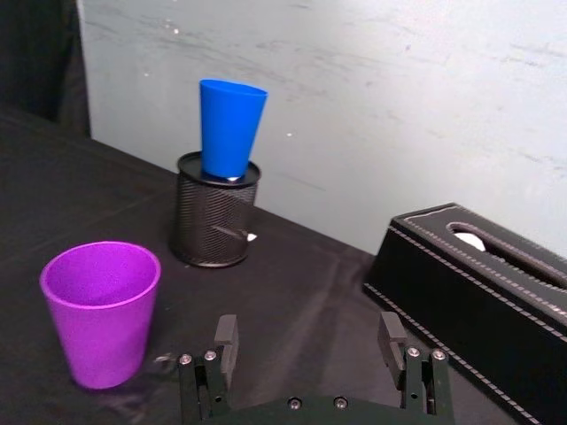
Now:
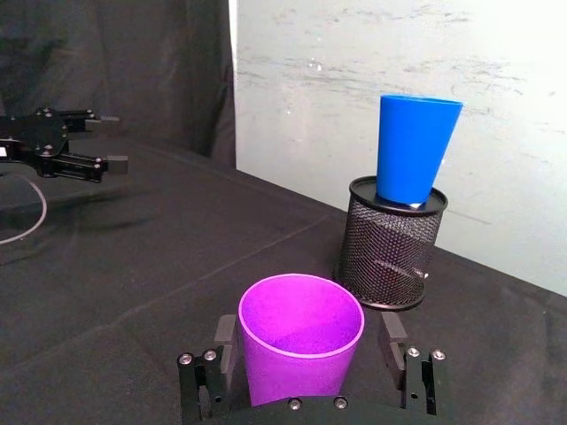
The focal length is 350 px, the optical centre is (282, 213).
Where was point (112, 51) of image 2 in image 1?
out of view
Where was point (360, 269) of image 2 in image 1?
[190, 235]
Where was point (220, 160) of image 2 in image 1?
[69, 121]
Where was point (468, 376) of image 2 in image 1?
[269, 314]
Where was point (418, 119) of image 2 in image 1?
[229, 106]
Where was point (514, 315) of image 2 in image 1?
[316, 265]
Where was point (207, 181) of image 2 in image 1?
[45, 146]
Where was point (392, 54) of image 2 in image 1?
[245, 28]
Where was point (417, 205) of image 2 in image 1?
[235, 179]
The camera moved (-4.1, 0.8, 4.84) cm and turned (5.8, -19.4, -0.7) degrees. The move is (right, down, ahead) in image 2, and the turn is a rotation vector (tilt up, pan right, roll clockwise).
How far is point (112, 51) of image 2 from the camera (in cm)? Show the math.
In image 1: out of view, so can't triangulate
Depth ~ 76.3 cm
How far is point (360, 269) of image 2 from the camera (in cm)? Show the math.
In image 1: (190, 235)
Lens distortion: small
Without the rotation = (190, 235) rotated by (-5.8, 19.4, 0.7) degrees = (310, 270)
Parallax in x = 310 - 360 = -50 px
Pixels from centre = 310 - 282 = 28 px
Depth = (focal length * move right - pixels from centre * move ahead) / parallax = (350 * (-4.1) - 28 * 4.84) / (-50) = (-1435 - 135.52) / (-50) = -1570.52 / (-50) = 31.4 cm
